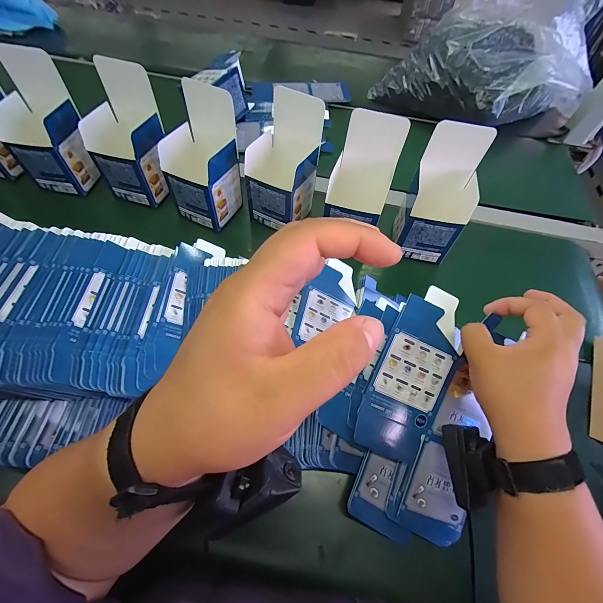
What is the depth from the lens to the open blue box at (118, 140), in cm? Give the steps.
Edge pixels: (116, 58), (128, 201)
Real span across the line of sight ≈ 22.7 cm
Span in pixels = √((128 − 116)² + (201 − 58)²) = 144 px
Focal length ≈ 310 px
Depth = focal length × real span ÷ span in pixels = 310 × 22.7 ÷ 144 = 48.9 cm
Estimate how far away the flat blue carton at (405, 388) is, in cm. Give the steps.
Edge pixels: (448, 294), (381, 456)
Real span across the line of sight ≈ 18.3 cm
Span in pixels = √((448 − 381)² + (456 − 294)²) = 175 px
Depth = focal length × real span ÷ span in pixels = 310 × 18.3 ÷ 175 = 32.4 cm
